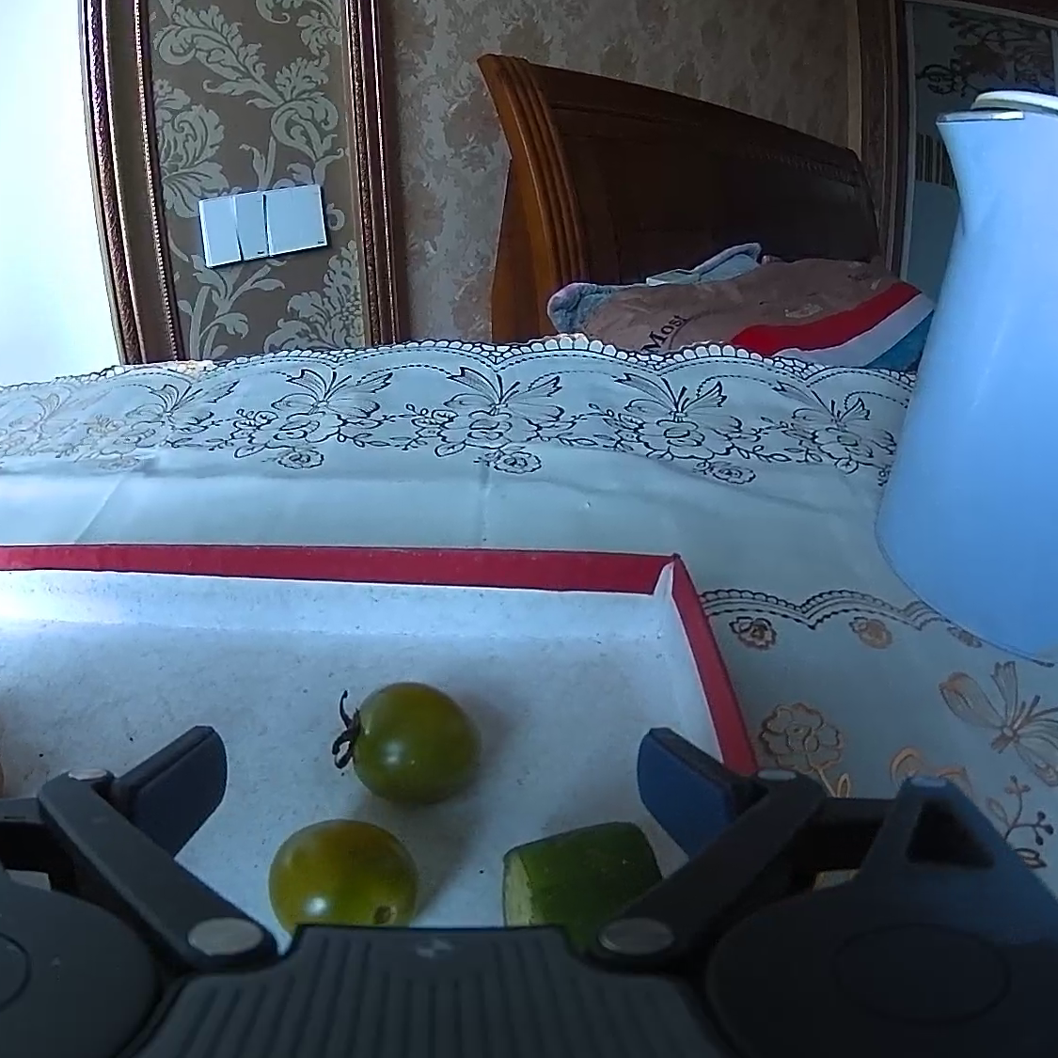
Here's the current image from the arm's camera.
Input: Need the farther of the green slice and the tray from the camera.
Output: The tray
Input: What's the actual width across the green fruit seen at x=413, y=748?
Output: 3.6 cm
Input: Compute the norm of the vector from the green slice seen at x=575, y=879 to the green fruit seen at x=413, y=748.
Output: 5.6 cm
